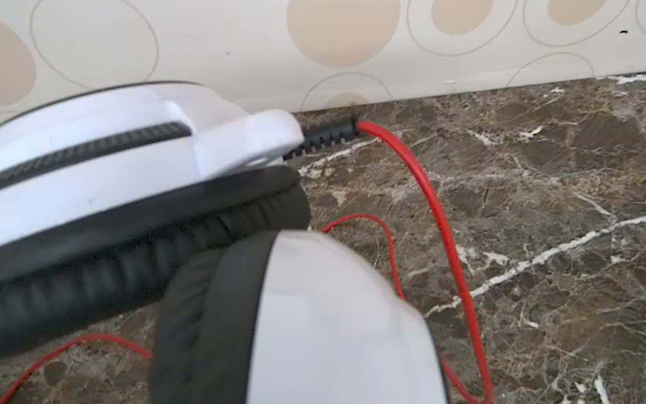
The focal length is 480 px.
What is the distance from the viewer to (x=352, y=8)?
426mm

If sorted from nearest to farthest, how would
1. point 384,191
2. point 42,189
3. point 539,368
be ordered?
point 42,189 → point 539,368 → point 384,191

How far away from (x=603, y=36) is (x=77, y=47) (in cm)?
50.7

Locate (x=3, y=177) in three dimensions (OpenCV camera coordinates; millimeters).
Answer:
(-75, -6, 117)

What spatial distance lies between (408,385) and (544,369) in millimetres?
325

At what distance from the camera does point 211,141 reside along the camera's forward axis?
0.121m

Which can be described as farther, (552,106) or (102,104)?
(552,106)

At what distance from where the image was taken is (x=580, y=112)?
479 millimetres

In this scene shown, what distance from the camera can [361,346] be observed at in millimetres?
78

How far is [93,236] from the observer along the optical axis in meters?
0.109

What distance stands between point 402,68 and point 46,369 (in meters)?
0.391

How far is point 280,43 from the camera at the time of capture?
1.470 ft

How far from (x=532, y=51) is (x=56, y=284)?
0.487 m

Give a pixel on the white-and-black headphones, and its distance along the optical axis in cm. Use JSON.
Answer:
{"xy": [129, 186], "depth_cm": 11.4}

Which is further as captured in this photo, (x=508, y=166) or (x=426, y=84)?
(x=426, y=84)

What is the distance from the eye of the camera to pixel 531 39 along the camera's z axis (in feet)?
1.531

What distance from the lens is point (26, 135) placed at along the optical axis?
0.121m

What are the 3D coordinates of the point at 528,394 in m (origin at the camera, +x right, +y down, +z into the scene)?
(0.145, 0.125, 0.344)
